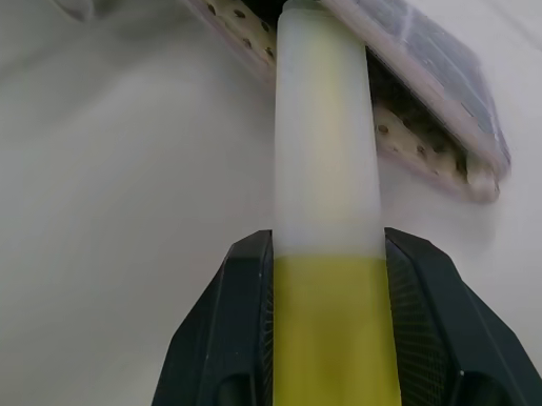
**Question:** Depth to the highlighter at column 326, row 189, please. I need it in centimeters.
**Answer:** 9.0 cm

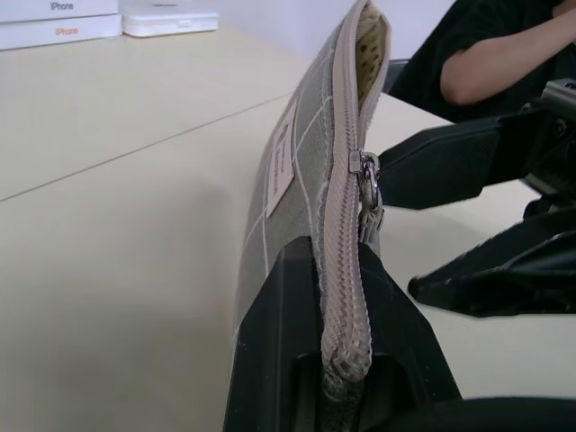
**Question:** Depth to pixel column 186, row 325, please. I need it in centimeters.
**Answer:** 17.5 cm

